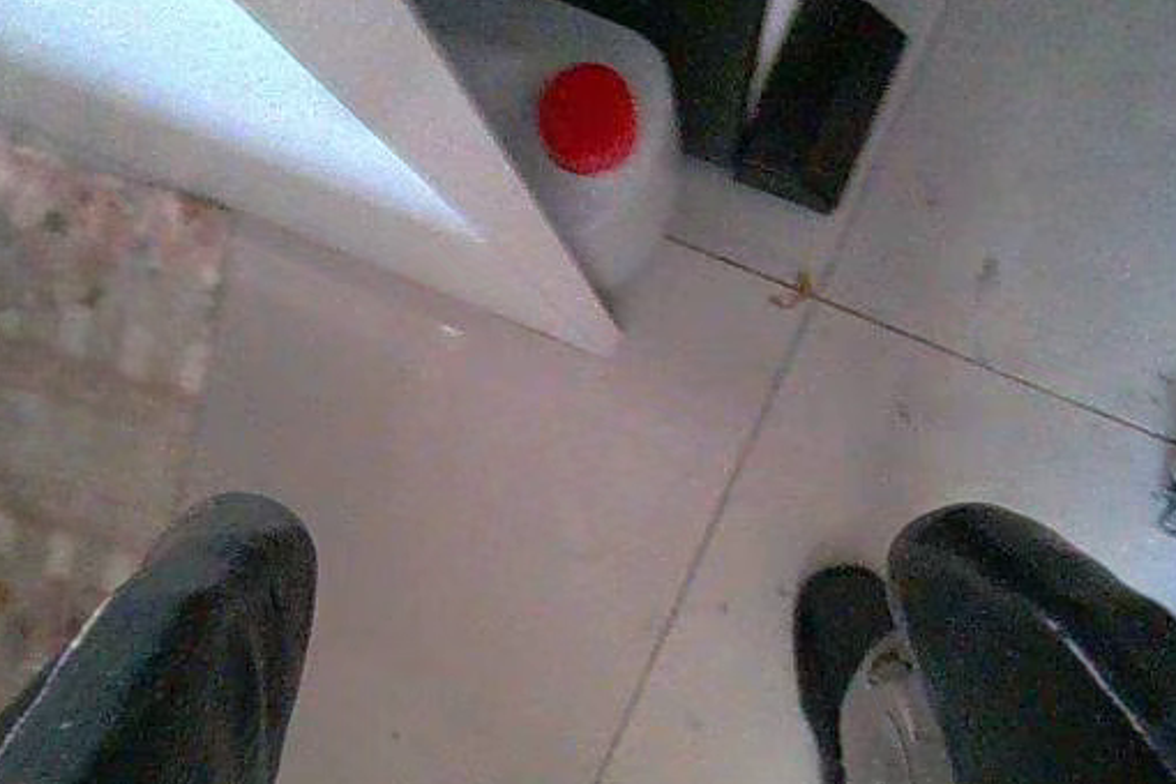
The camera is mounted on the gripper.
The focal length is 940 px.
**Question:** Edge to edge, how wide is the red cap, in cm? Round it.
**Answer:** Approx. 4 centimeters.

